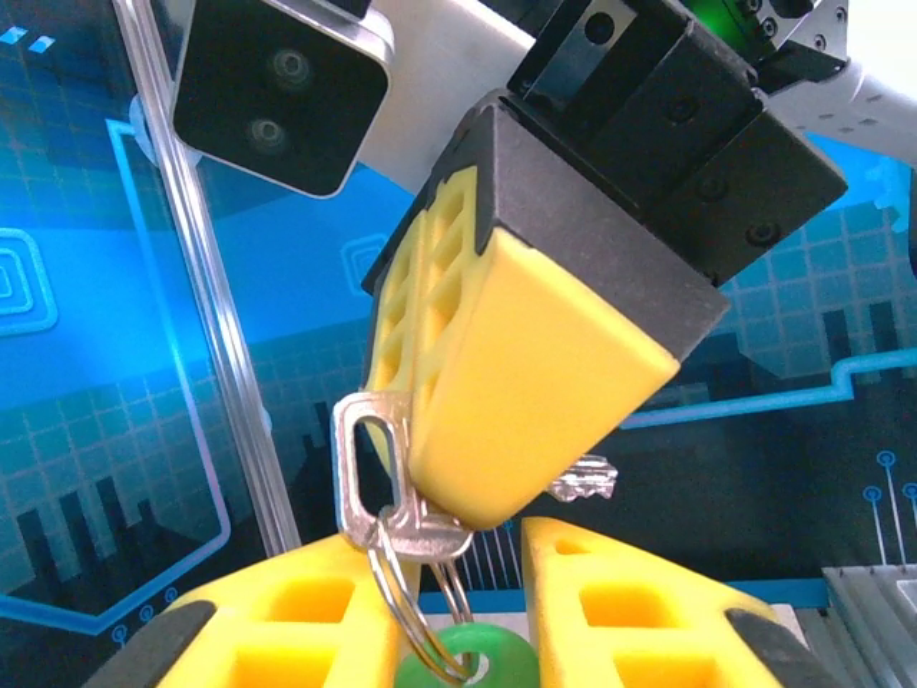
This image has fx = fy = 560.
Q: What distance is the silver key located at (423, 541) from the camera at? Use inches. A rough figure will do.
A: Looking through the camera, the silver key located at (423, 541) is about 3 in away.
